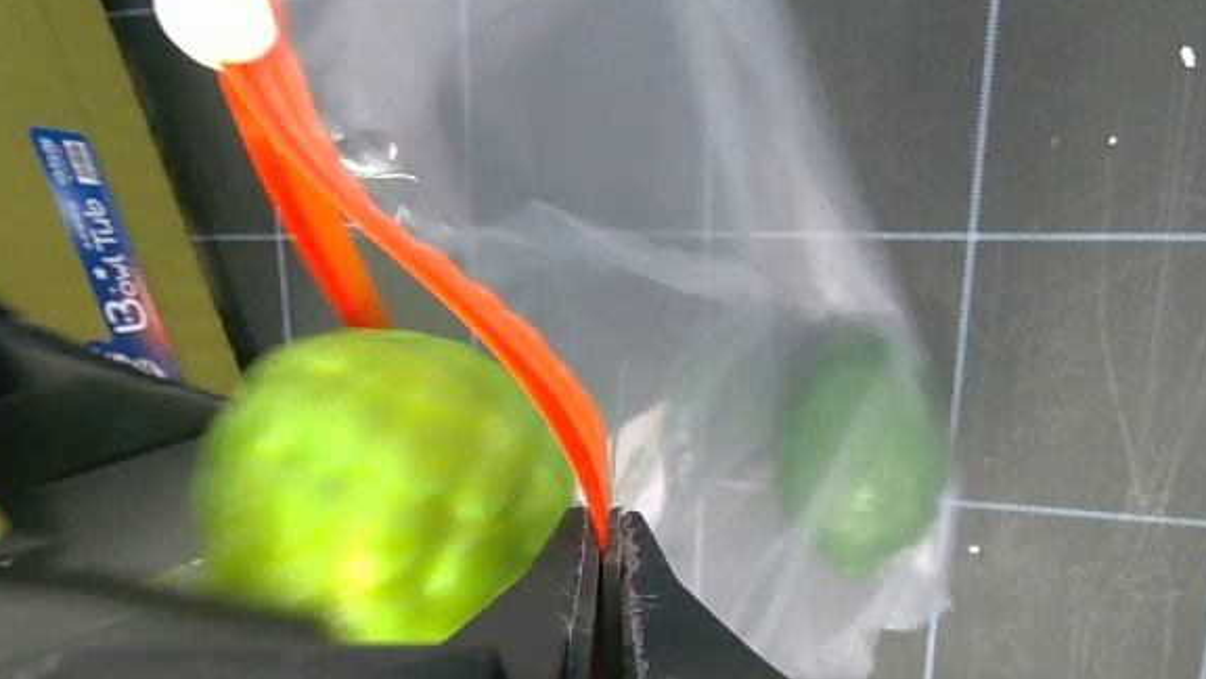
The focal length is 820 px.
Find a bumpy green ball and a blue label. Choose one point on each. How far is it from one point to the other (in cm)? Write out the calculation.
Bumpy green ball: at (386, 480), depth ≈ 13.4 cm
Blue label: at (139, 342), depth ≈ 33.7 cm
Gap in the image plane ≈ 16.6 cm
Depth gap = 33.7 - 13.4 = 20.3 cm
Total distance = sqrt(gap in the image plane^2 + depth gap^2) = sqrt(16.6^2 + 20.3^2) = 26.2 cm
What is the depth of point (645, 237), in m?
0.350
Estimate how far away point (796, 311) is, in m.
0.339
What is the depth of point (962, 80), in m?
0.304
